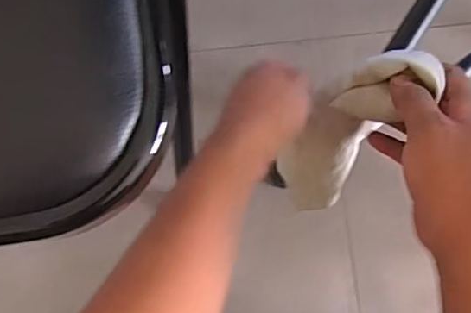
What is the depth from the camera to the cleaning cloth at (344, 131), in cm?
48.4
